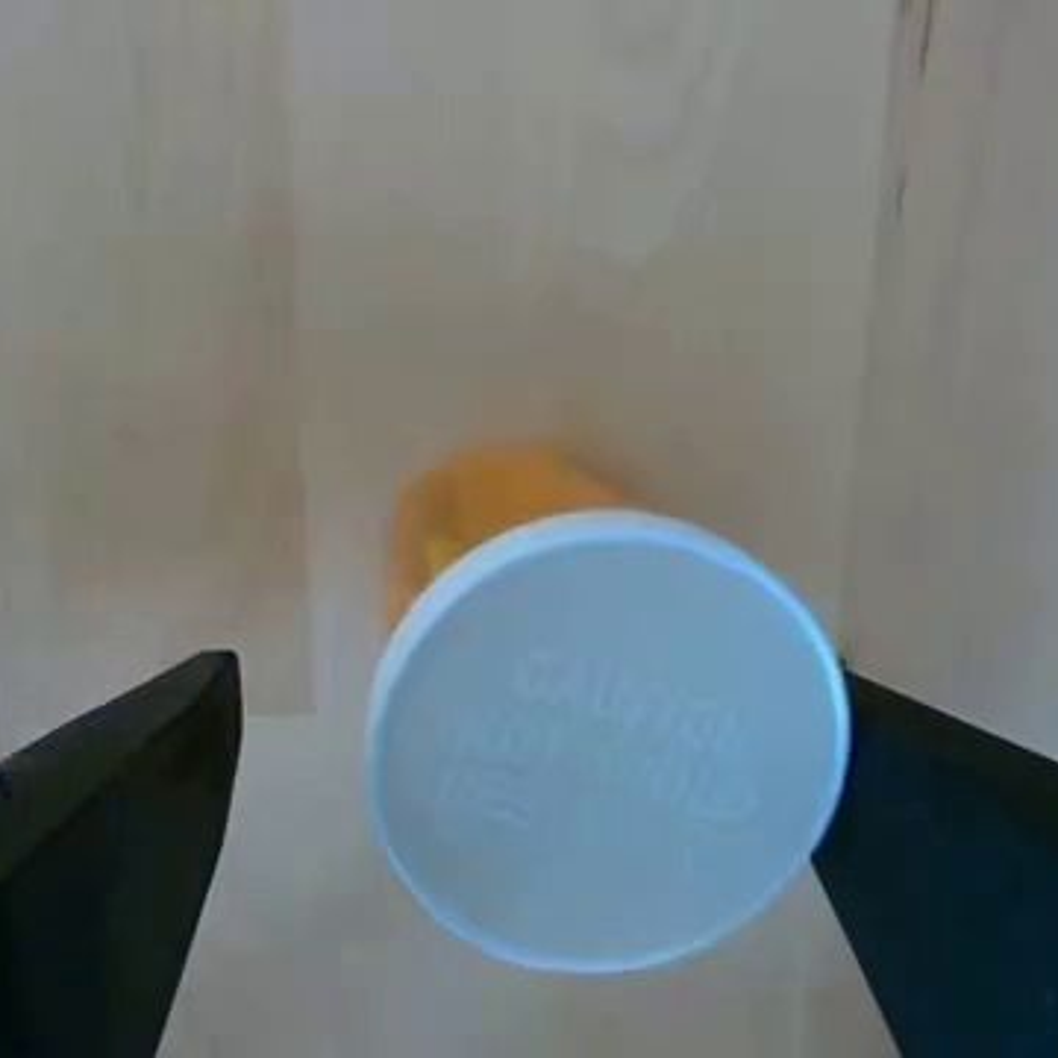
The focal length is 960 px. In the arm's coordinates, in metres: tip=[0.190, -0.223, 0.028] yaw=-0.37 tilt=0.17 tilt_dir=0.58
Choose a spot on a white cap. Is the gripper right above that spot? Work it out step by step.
White cap: at (606, 695)
Going straight down, the gripper lands at: (528, 702)
Error right in the image ≈ 0.002 m
Error up in the image ≈ 0.011 m
Image right, in the arm's axes = (cos(yaw), sin(yaw)) = (cos(-0.37), sin(-0.37)) = (0.932, -0.362)
Image up, in the arm's axes = (-sin(yaw), cos(yaw)) = (0.362, 0.932)
Move = error right × image right + error up × image up = 0.002 × (0.932, -0.362) + 0.011 × (0.362, 0.932) = (0.006, 0.010) m
New position = tip + move = (0.190, -0.223) + (0.006, 0.010) = (0.196, -0.213) m
Length of the move = √(0.006² + 0.010²) = 0.012 m
Lined up (within 0.02 m)? 0.012 < 0.02, so yes
